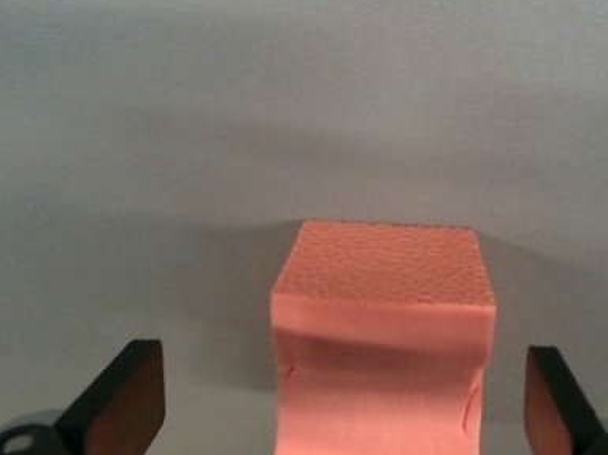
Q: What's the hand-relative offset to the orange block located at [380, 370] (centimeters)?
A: 0.9 cm right / 0.4 cm up / 0.2 cm back
